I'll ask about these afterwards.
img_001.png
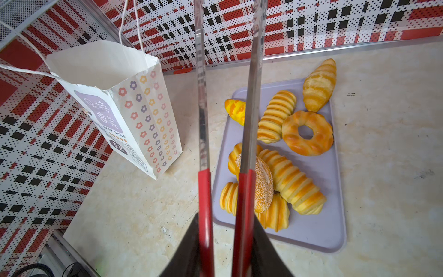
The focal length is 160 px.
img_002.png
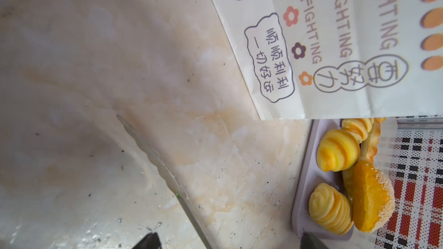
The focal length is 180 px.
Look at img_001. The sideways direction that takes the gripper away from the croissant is left.
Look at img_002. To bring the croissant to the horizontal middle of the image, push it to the left.
